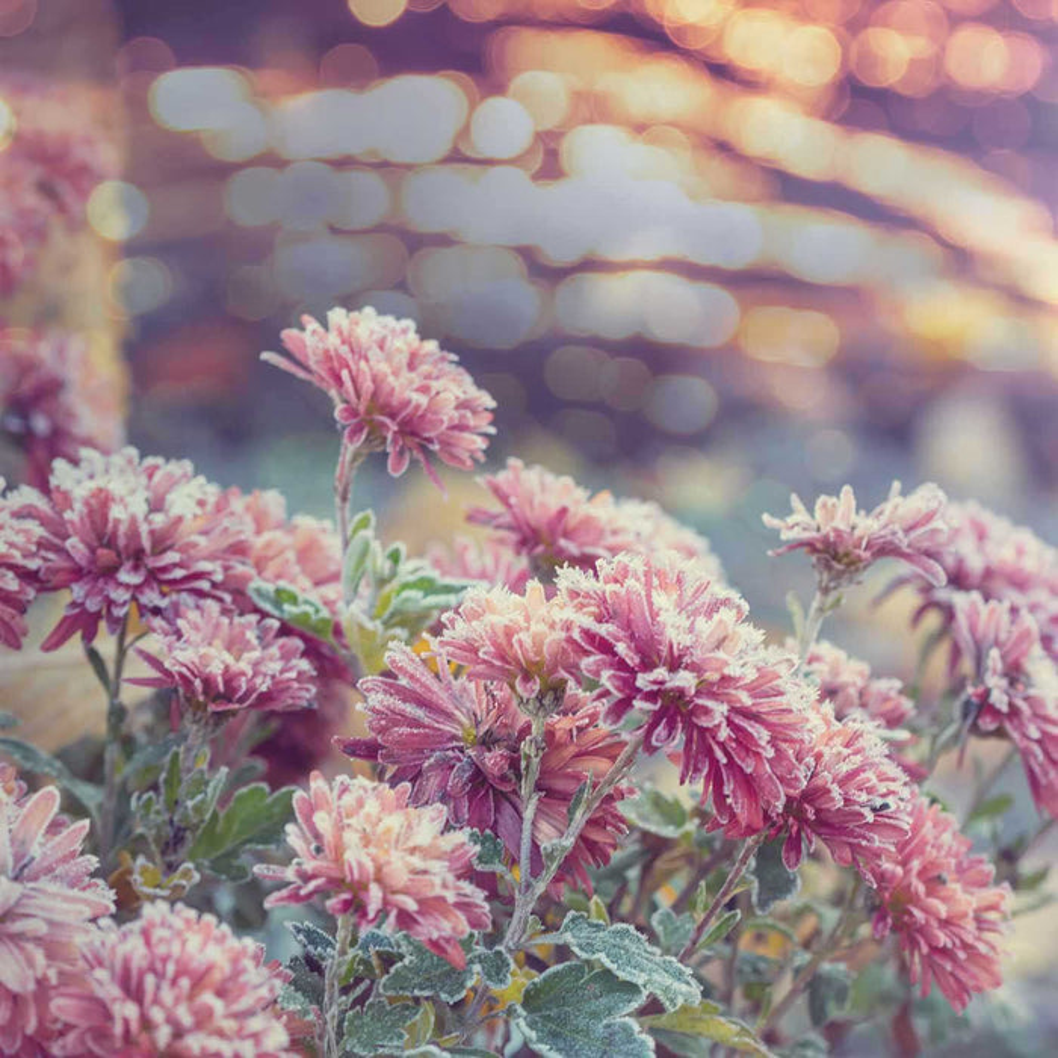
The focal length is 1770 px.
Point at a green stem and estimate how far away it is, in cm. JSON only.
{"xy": [112, 748], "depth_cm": 37.9}
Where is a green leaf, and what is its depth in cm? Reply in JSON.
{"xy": [631, 959], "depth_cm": 30.3}
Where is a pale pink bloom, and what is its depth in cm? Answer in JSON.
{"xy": [487, 756], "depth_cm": 30.3}
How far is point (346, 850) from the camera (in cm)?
27.3
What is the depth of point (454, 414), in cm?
34.7
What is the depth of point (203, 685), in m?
0.327
